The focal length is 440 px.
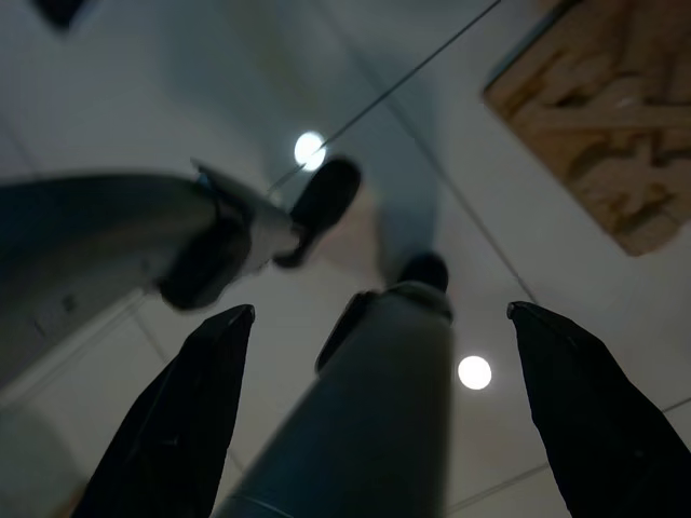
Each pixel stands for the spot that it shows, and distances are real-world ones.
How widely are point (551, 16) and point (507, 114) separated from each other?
125 millimetres

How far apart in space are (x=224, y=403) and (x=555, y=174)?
1.816 feet

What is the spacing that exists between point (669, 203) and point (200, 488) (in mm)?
610

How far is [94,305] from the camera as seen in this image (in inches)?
8.67

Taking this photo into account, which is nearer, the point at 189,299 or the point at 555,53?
the point at 189,299

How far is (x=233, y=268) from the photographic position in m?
0.318

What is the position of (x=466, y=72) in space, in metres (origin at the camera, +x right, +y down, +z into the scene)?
(0.160, -0.236, 0.569)

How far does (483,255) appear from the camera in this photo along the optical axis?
595mm

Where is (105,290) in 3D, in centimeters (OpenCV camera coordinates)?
(-12.1, 1.9, 22.1)

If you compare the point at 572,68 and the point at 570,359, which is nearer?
the point at 570,359

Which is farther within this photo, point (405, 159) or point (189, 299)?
point (405, 159)

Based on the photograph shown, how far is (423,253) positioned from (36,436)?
0.846 m

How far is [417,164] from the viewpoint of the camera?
601mm

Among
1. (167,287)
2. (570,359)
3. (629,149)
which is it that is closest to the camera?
(570,359)

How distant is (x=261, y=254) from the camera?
0.383 metres

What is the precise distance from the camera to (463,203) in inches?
23.35

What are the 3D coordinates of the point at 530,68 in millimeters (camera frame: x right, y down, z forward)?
(226, -225, 528)

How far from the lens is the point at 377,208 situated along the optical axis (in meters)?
0.620

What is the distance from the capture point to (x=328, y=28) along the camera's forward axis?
1.992ft

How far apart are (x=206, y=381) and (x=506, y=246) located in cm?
56.3

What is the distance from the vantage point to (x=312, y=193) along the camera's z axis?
23.61 inches

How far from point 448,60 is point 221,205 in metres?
0.406

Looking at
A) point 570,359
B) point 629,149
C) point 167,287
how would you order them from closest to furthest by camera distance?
point 570,359, point 167,287, point 629,149
